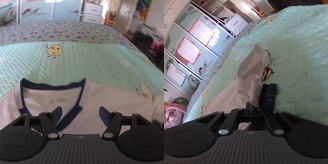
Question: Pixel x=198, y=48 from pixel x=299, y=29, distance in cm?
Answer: ~225.5 centimetres.

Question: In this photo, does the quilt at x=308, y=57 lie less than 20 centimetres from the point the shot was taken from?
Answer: Yes.

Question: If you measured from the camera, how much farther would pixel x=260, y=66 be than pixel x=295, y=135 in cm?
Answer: ~13.1 centimetres.

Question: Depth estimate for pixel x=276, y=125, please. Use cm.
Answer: ~6.3 centimetres.

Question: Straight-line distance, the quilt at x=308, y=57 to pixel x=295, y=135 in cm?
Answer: ~11.3 centimetres.

